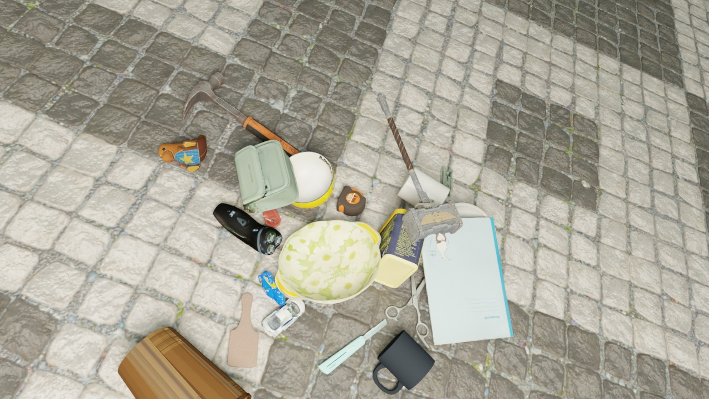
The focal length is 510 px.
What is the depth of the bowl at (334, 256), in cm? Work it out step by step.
Edge pixels: (277, 260), (380, 260)
True size across the view ≈ 19.3 cm
Apparent size = 380 − 277 = 103 px
Distance = focal length × true size ÷ apparent size = 510 × 19.3 ÷ 103 = 95.6 cm
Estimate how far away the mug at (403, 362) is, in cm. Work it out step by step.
Edge pixels: (378, 387), (420, 345)
True size across the view ≈ 10.7 cm
Apparent size = √((420 − 378)² + (387 − 345)²) = 59 px
Distance = focal length × true size ÷ apparent size = 510 × 10.7 ÷ 59 = 92.5 cm
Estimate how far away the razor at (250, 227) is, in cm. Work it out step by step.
Edge pixels: (213, 210), (278, 246)
True size across the view ≈ 14.1 cm
Apparent size = √((278 − 213)² + (246 − 210)²) = 74 px
Distance = focal length × true size ÷ apparent size = 510 × 14.1 ÷ 74 = 97.2 cm
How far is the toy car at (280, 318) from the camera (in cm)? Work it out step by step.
Edge pixels: (264, 331), (303, 301)
True size across the view ≈ 9.0 cm
Apparent size = √((303 − 264)² + (331 − 301)²) = 49 px
Distance = focal length × true size ÷ apparent size = 510 × 9.0 ÷ 49 = 93.7 cm
